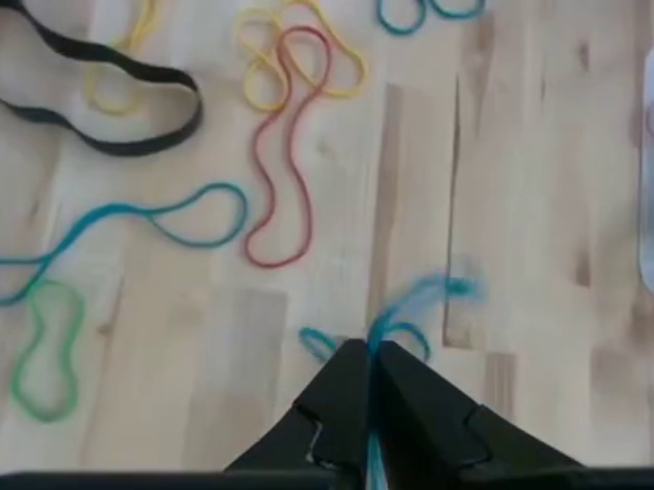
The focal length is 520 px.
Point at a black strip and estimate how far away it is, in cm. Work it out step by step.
Pixel: (89, 52)
Endpoints: (45, 123), (81, 41)
Size in the image = sqrt((81 - 45)**2 + (123 - 41)**2) = 90 px
Actual size ~ 5.1 cm
Depth = focal length * actual size / size in the image = 520 * 5.1 / 90 = 29.5 cm
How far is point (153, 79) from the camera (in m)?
0.292
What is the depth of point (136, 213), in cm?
27.9
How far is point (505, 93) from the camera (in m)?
0.317
